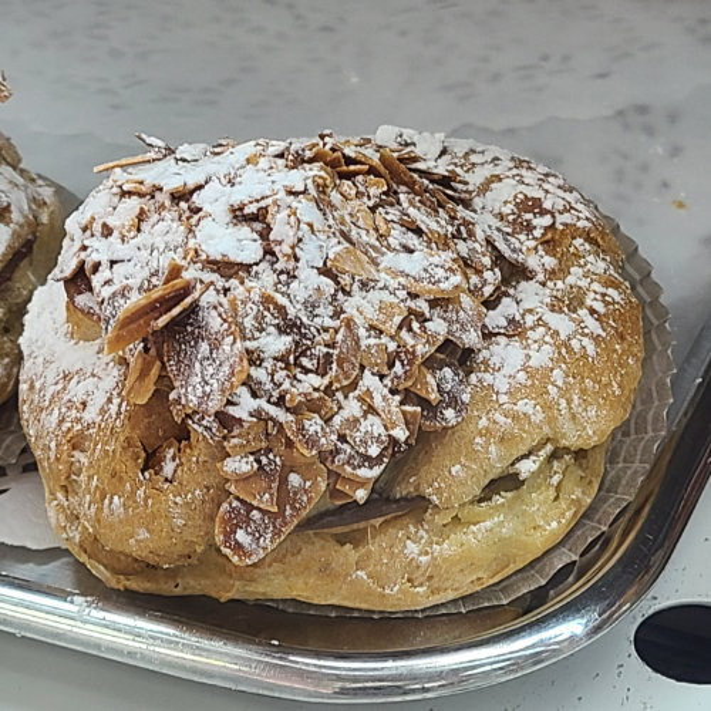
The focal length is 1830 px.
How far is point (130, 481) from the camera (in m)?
0.280
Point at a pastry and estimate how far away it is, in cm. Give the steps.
Position in the image: (327, 370)
Endpoints: (20, 400), (639, 336)
Apparent size = √((639 − 20)² + (400 − 336)²) = 622 px
Actual size ≈ 9.6 cm
Distance = focal length × actual size / apparent size = 1830 × 9.6 / 622 = 28.2 cm
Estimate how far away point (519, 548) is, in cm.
28.9
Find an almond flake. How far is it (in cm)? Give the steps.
Position in the image: (205, 357)
Endpoints: (201, 305), (209, 414)
Apparent size = √((209 − 201)² + (414 − 305)²) = 109 px
Actual size ≈ 1.6 cm
Distance = focal length × actual size / apparent size = 1830 × 1.6 / 109 = 26.9 cm
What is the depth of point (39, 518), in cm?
31.7
